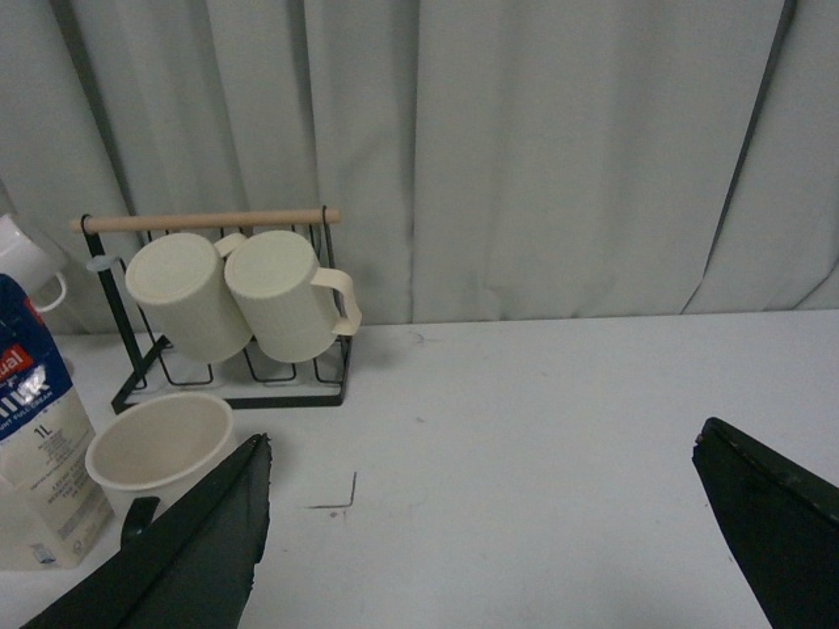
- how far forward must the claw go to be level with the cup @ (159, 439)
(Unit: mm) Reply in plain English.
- Depth-wise, along the approach, the cup @ (159, 439) lies in front of the fingers by 220 mm.
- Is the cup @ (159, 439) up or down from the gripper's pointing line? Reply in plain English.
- To aim directly at the cup @ (159, 439), the end effector must shift, in its own frame, down.
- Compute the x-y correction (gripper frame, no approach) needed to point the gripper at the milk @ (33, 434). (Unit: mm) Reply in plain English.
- Aligning the claw with the milk @ (33, 434) in the tool frame takes 247 mm left and 150 mm down.
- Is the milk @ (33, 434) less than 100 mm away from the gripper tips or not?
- no
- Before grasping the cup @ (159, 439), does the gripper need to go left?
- yes
